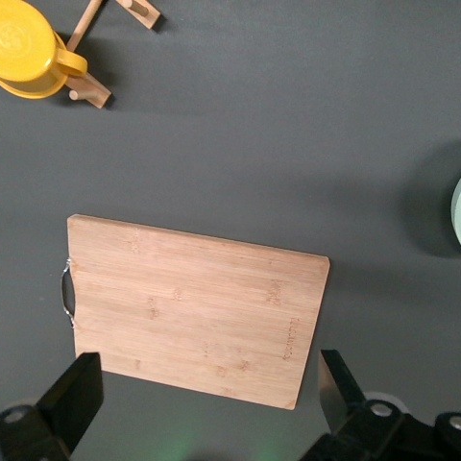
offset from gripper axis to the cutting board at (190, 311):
Left by 4.9 centimetres, down by 6.7 centimetres
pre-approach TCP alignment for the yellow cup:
Left by 17.7 centimetres, up by 21.1 centimetres
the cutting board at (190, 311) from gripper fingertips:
33.1 centimetres
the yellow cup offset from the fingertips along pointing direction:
16.6 centimetres
